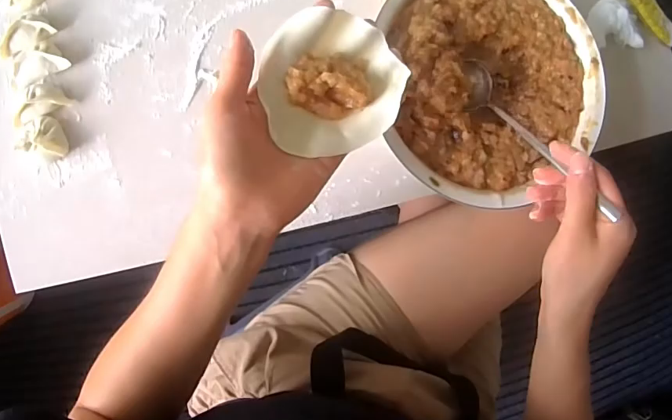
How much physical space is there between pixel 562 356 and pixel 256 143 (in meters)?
0.26

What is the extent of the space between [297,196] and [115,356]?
177 millimetres

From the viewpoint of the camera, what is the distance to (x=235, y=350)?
0.46 metres

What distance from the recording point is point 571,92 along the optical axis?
15.64 inches

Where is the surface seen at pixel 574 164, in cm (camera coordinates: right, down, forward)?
(16.3, -3.0, 30.1)

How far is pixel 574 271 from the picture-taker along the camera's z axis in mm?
295

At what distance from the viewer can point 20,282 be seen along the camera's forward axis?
0.43m

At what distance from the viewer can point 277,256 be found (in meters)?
1.09

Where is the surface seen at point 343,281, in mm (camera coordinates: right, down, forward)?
(8, 73, 491)

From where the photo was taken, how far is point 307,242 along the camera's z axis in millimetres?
1097

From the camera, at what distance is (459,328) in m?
0.47

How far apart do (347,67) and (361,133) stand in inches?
1.78

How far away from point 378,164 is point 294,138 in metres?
0.16

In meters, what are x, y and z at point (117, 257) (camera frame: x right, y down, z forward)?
(-0.212, 0.048, 0.436)

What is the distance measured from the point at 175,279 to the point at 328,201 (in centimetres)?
18.4

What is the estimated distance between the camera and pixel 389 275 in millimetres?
469

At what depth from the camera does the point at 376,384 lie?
0.42 metres
